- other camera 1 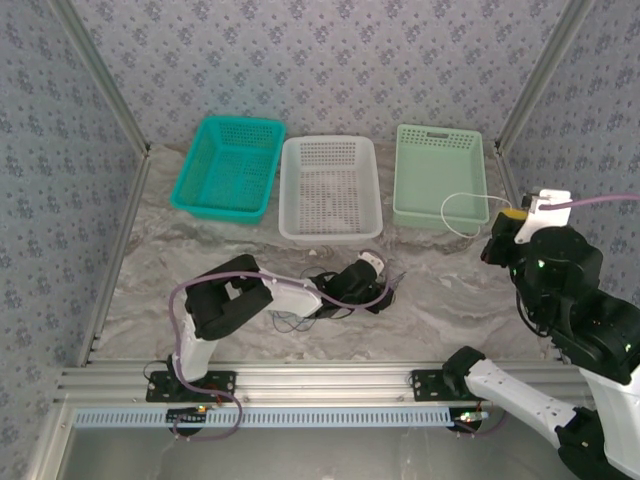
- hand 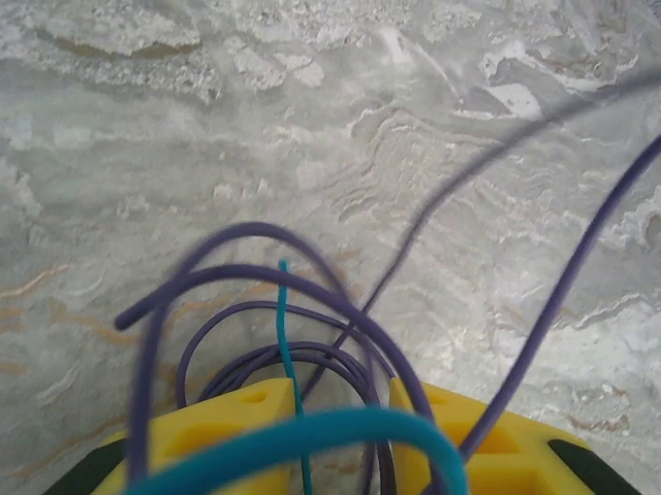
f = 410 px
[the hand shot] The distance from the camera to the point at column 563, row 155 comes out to 8 inches.
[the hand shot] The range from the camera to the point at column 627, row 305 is 7 inches.
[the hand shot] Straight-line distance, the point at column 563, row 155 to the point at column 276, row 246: 6 inches.
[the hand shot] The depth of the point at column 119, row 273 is 4 inches.
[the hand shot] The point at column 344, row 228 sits 5 inches from the camera.
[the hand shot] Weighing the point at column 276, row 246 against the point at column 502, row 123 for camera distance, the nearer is the point at column 276, row 246.
